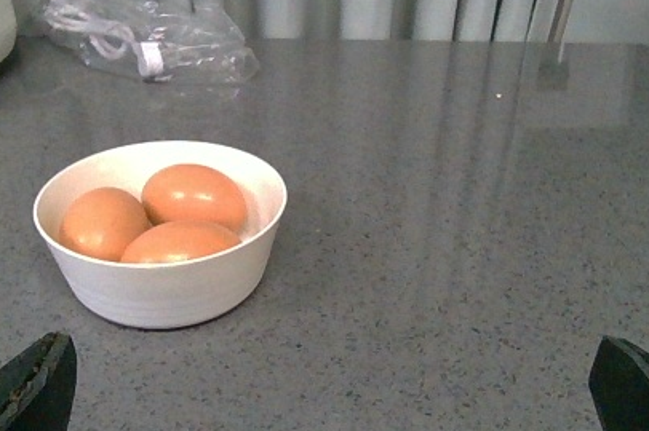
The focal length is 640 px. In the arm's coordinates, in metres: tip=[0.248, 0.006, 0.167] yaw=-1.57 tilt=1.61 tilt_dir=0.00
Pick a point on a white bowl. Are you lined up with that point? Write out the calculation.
White bowl: at (160, 273)
Spot straight below the gripper: below the image
Error right in the image: about -0.055 m
Error up in the image: about 0.139 m
Image right, in the arm's axes = (cos(yaw), sin(yaw)) = (cos(-1.57), sin(-1.57)) = (0.001, -1.000)
Image up, in the arm's axes = (-sin(yaw), cos(yaw)) = (1.000, 0.001)
Move = error right * image right + error up * image up = -0.055 * (0.001, -1.000) + 0.139 * (1.000, 0.001) = (0.139, 0.055) m
Target = tip + move = (0.248, 0.006) + (0.139, 0.055) = (0.387, 0.061) m
Distance to move = sqrt(0.139^2 + 0.055^2) = 0.149 m
Lined up (within 0.02 m)? 0.149 >= 0.02, so no
